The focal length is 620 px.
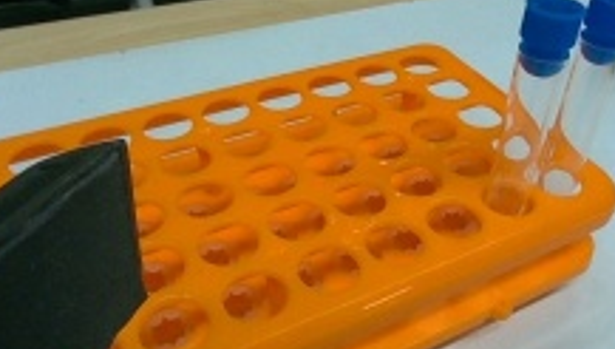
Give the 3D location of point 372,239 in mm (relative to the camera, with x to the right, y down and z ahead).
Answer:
(21, 20, 192)

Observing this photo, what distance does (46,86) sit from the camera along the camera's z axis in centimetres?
34.8

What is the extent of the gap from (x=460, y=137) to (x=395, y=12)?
215 millimetres

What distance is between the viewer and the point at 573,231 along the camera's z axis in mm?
201

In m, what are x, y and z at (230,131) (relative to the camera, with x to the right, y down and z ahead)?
(-0.028, -0.016, 0.234)

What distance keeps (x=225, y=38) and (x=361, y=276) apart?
0.250 m

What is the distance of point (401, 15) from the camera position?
16.47 inches

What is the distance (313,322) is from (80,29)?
13.64 inches

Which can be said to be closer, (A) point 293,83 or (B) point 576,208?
(B) point 576,208

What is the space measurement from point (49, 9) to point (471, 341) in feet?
6.137

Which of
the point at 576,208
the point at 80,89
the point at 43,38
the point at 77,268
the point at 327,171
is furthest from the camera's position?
the point at 43,38

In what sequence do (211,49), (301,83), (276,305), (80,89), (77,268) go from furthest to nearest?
(211,49), (80,89), (301,83), (276,305), (77,268)

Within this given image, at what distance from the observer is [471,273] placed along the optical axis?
18.8 cm

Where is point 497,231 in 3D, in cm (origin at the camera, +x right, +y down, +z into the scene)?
(6.0, 1.8, 19.1)

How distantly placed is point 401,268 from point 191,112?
108 mm

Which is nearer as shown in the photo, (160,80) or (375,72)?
(375,72)

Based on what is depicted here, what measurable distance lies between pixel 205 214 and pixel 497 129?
0.376 ft

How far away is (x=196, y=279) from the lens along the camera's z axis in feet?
0.588

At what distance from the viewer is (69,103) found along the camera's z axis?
1.098ft

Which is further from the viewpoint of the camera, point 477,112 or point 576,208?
point 477,112

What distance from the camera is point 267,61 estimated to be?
0.370m

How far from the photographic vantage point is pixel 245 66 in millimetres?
364

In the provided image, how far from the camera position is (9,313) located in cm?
6.6
